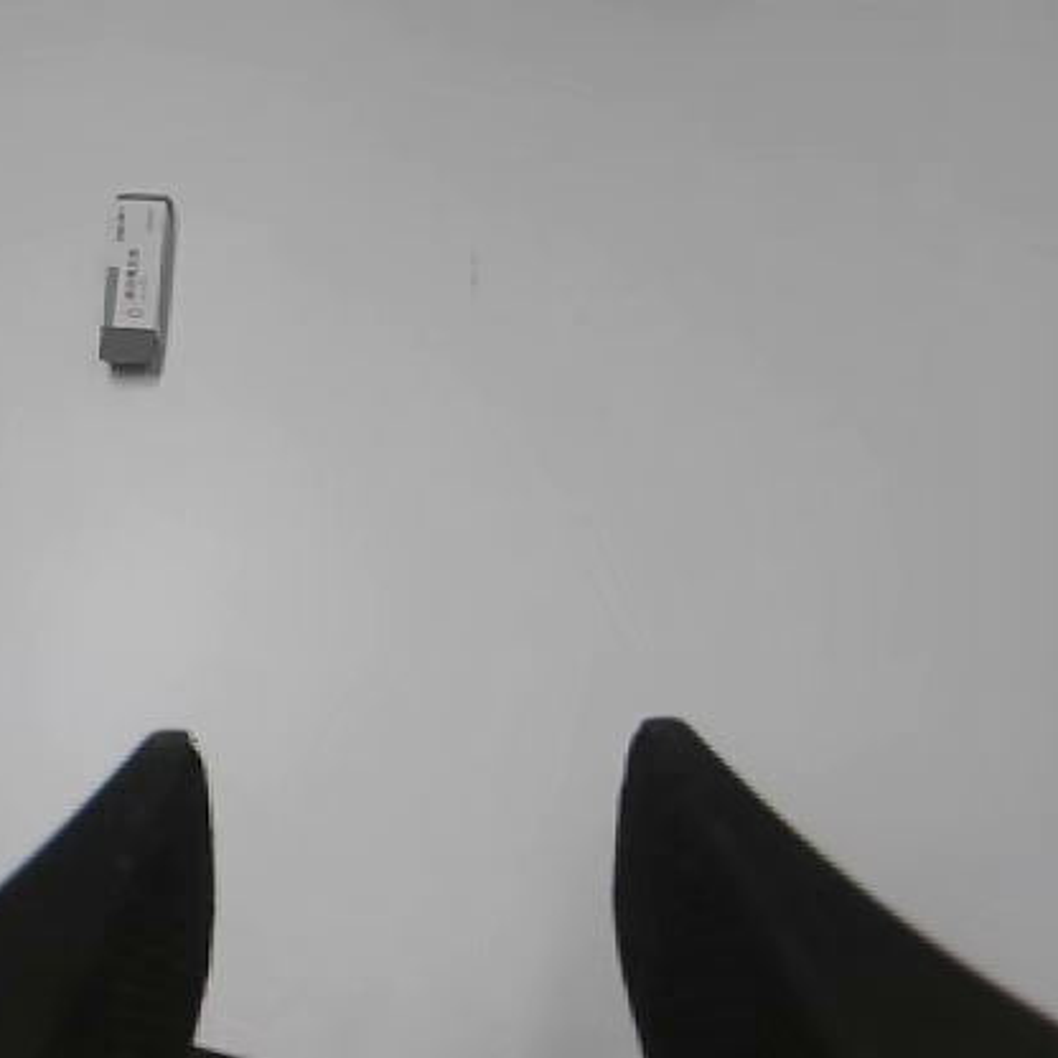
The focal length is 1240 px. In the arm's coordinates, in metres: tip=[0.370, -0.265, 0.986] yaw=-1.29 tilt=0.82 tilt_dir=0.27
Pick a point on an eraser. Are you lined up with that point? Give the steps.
Eraser: at (143, 217)
Going straight down, the gripper lands at: (396, 983)
Gap right in the picture ≈ -0.075 m
Gap up in the picture ≈ 0.215 m
Picture right, in the arm's axes = (cos(yaw), sin(yaw)) = (cos(-1.29), sin(-1.29)) = (0.277, -0.961)
Picture up, in the arm's axes = (-sin(yaw), cos(yaw)) = (0.961, 0.277)
Move = gap right * picture right + gap up * picture up = -0.075 * (0.277, -0.961) + 0.215 * (0.961, 0.277) = (0.186, 0.132) m
Goal = tip + move = (0.370, -0.265) + (0.186, 0.132) = (0.556, -0.133) m
Length of the move = sqrt(0.186^2 + 0.132^2) = 0.228 m
Lined up (within 0.02 m)? 0.228 >= 0.02, so no
